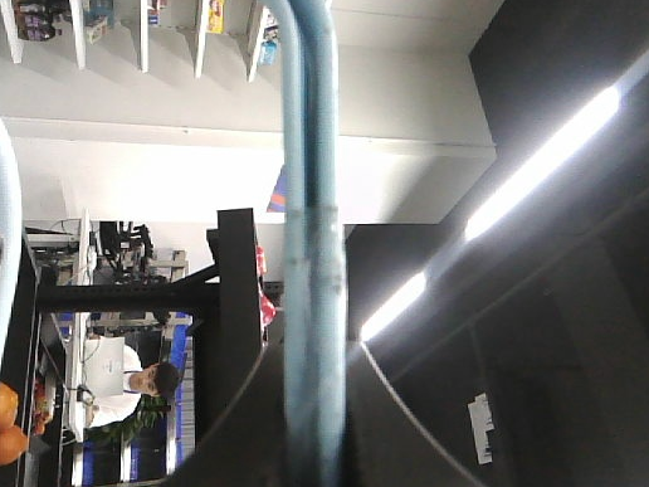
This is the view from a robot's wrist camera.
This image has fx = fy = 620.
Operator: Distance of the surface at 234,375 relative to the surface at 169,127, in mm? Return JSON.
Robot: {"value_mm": 2305}
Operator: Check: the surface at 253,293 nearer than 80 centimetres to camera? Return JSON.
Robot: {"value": false}
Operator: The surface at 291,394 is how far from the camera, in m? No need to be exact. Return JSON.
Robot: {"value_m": 0.09}
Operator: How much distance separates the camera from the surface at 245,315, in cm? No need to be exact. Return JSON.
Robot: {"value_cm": 159}
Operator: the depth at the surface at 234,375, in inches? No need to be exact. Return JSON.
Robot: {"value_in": 60}
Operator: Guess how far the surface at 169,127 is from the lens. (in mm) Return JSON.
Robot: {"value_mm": 3503}
